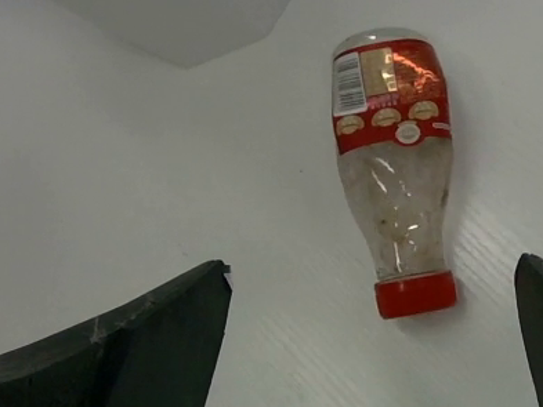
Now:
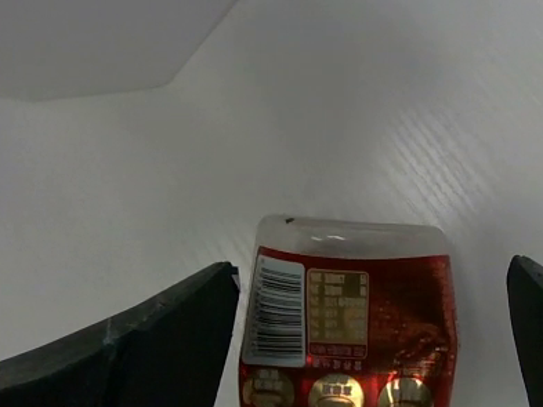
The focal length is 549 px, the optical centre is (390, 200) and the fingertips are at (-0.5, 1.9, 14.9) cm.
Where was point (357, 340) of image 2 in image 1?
[392, 89]
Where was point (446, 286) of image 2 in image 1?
[434, 56]
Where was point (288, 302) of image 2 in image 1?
[353, 75]
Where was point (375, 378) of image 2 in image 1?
[405, 105]
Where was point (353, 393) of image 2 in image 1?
[394, 114]
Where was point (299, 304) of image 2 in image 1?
[358, 75]
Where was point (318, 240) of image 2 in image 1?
[362, 41]
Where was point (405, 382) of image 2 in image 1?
[421, 103]
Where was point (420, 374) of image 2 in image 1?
[428, 97]
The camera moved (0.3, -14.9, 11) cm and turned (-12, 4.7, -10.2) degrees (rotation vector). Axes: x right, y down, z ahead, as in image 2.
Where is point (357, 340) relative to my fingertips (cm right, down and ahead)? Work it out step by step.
In image 1: (392, 89)
Lens distortion: small
With the camera's turn undone = (392, 89) rotated by (12, -4.7, 10.2) degrees = (377, -39)
Shift in y = -39 - 340 = -379 px
Pixels from centre = -39 - 200 = -239 px
Depth = (focal length * move down - pixels from centre * move ahead) / shift = (549 * (-14.9) - (-239) * 11) / (-379) = (-8180.1 - (-2629)) / (-379) = -5551.1 / (-379) = 14.6 cm
Right of the camera = (x - centre x) * depth / focal length = (357 - 390) * 14.6 / 549 = -0.9 cm
Down from the camera = (y - centre y) * depth / focal length = (340 - 200) * 14.6 / 549 = 3.7 cm
From the fingertips = (right, down, depth) - fingertips = (-0.9, 3.7, 14.6) - (-0.5, 1.9, 14.9) = (-0.4, 1.8, -0.3) cm
If I closed now, would that point be between the fingertips? yes
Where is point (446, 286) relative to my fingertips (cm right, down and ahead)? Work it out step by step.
In image 1: (434, 56)
Lens distortion: small
With the camera's turn undone = (434, 56) rotated by (12, -4.7, 10.2) degrees = (428, -67)
Shift in y = -67 - 286 = -353 px
Pixels from centre = -67 - 200 = -267 px
Depth = (focal length * move down - pixels from centre * move ahead) / shift = (549 * (-14.9) - (-267) * 11) / (-353) = (-8180.1 - (-2937)) / (-353) = -5243.1 / (-353) = 14.9 cm
Right of the camera = (x - centre x) * depth / focal length = (446 - 390) * 14.9 / 549 = 1.5 cm
Down from the camera = (y - centre y) * depth / focal length = (286 - 200) * 14.9 / 549 = 2.3 cm
From the fingertips = (right, down, depth) - fingertips = (1.5, 2.3, 14.9) - (-0.5, 1.9, 14.9) = (2.0, 0.4, 0.0) cm
If I closed now, would that point be between the fingertips? maybe
